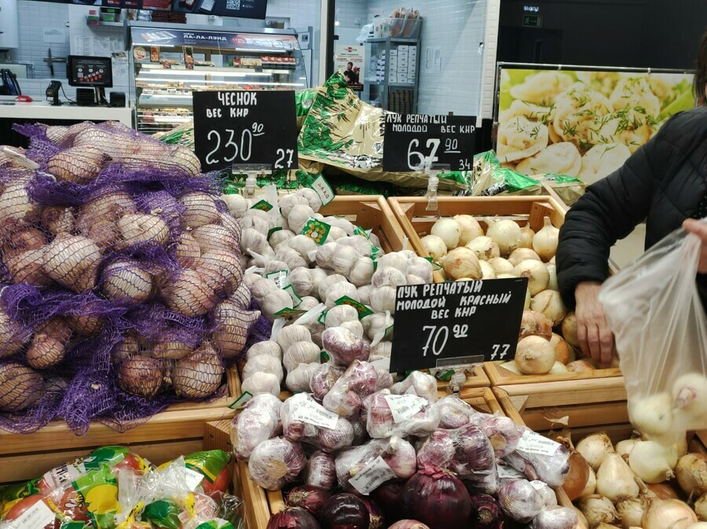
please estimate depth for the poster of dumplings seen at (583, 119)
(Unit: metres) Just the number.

3.89

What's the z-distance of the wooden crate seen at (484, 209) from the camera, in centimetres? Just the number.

227

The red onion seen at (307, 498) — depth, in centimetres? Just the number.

138

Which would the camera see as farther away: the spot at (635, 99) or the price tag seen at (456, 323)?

spot at (635, 99)

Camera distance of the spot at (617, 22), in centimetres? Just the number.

447

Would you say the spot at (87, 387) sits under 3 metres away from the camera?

yep

